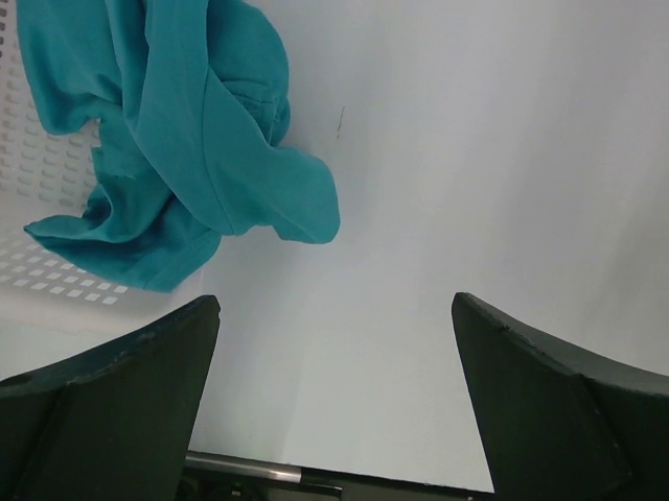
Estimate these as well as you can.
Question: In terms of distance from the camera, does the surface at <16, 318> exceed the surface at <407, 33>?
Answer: no

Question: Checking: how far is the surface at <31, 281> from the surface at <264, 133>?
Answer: 170 mm

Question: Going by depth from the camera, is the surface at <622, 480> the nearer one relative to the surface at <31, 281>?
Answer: yes

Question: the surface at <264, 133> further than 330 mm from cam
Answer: no

